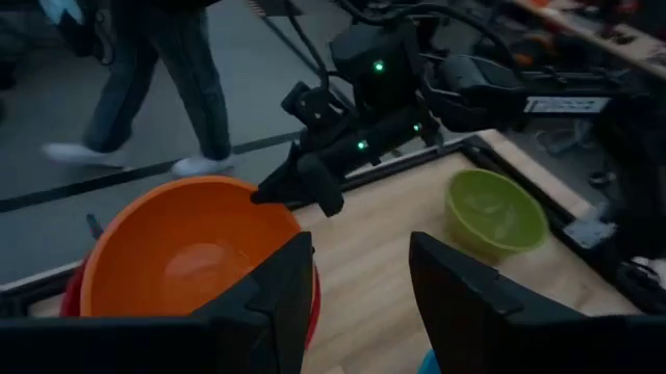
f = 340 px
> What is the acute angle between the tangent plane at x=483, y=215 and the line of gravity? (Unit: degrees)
60 deg
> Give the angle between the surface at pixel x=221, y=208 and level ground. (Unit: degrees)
72 deg
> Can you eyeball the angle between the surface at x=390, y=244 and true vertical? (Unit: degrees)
90 deg
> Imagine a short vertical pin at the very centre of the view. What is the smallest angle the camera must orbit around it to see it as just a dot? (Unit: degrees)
45 deg
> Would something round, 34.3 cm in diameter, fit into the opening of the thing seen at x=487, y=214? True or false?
false
